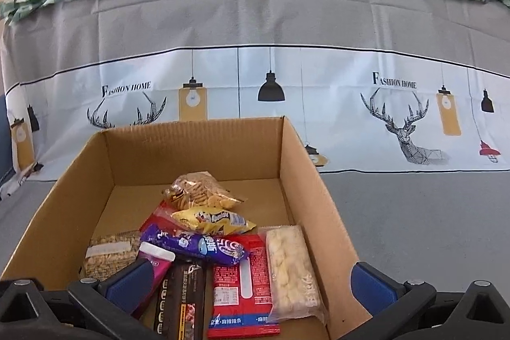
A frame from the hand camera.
What does the yellow snack bar near (205, 220) measure across, in cm? Number only.
Answer:
2.9
Of the cardboard box near (112, 185) and the yellow snack bar near (205, 220), which one is farther from the camera?
Answer:
cardboard box
Using depth, how far is the purple packet near (222, 251) from the yellow snack bar near (205, 220), in cm? Number only.
Answer:
3.7
Estimate how far from the lens the purple packet near (222, 251) is. Use cm. Number only.
Answer:
30.6
